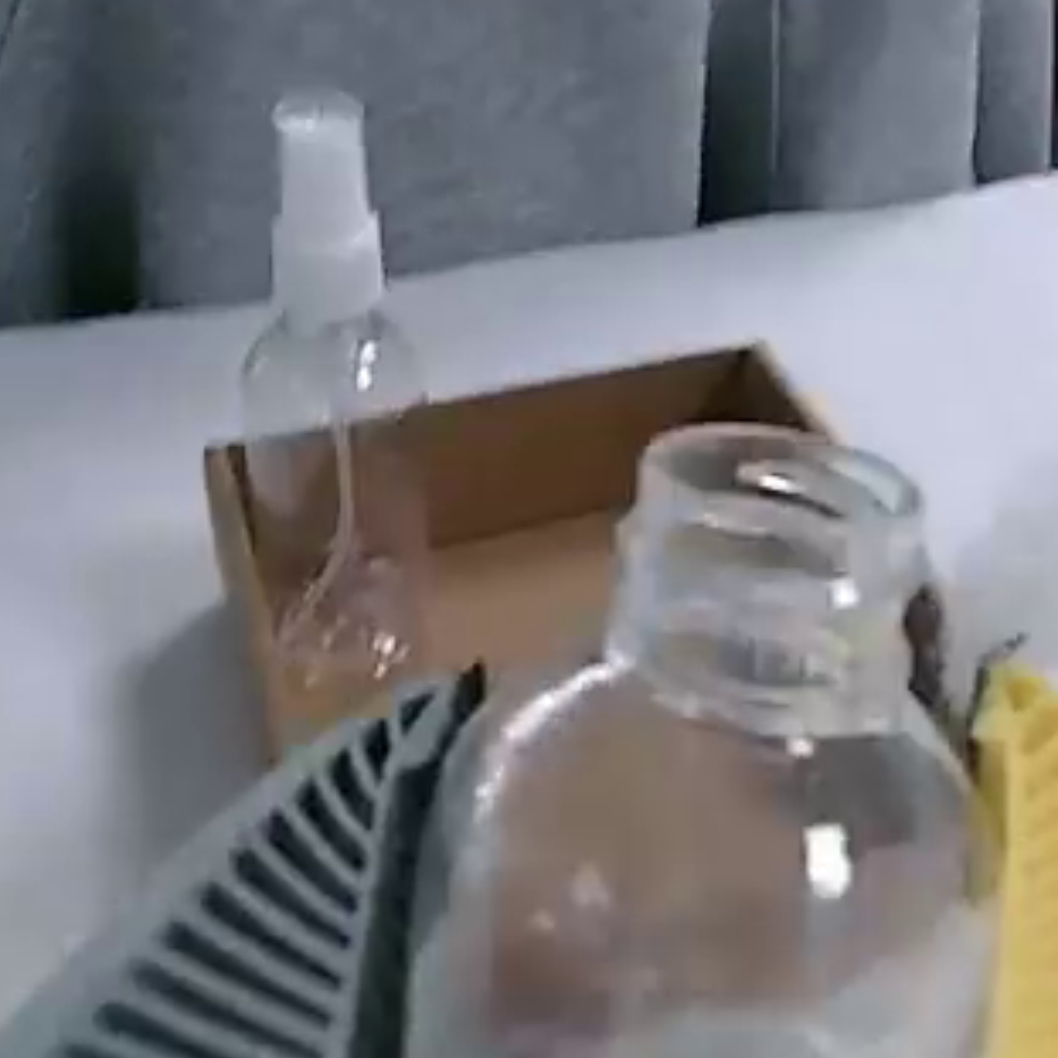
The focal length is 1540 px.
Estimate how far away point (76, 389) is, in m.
0.506
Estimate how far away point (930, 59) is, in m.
0.623
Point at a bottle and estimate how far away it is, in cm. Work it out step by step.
Pixel: (705, 923)
Edges: (425, 836), (986, 854)
Apparent size = √((986 - 425)² + (854 - 836)²) = 561 px
Actual size ≈ 4.0 cm
Distance = focal length × actual size / apparent size = 1540 × 4.0 / 561 = 11.0 cm
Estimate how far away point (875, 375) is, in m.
0.549
